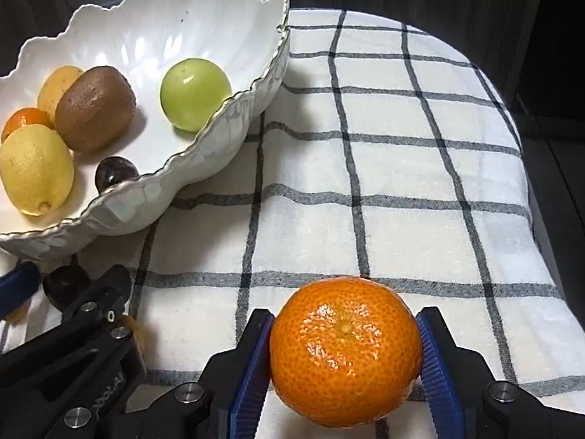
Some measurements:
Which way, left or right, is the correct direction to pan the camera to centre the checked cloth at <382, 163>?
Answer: right
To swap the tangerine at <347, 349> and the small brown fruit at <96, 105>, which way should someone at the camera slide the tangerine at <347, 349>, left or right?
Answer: left
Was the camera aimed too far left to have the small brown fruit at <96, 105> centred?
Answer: no
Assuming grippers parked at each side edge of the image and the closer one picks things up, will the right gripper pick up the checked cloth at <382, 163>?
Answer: yes
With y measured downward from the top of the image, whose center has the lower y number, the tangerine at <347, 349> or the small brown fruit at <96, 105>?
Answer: the small brown fruit
